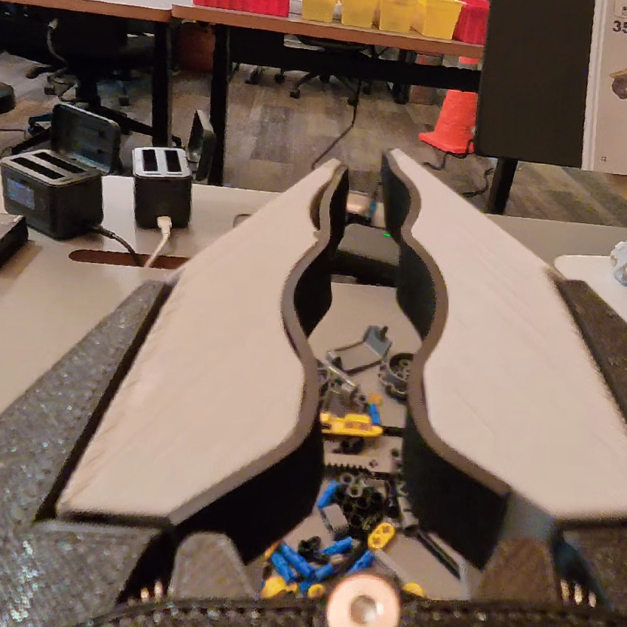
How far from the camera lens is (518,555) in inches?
2.43

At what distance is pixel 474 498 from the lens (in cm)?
7.1

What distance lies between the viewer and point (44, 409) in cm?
8.1

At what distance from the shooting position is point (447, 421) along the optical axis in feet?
0.246

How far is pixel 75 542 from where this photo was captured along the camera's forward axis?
68mm

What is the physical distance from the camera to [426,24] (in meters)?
1.552

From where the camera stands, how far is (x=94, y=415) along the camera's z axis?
80 millimetres

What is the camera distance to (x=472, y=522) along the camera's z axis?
0.073 meters
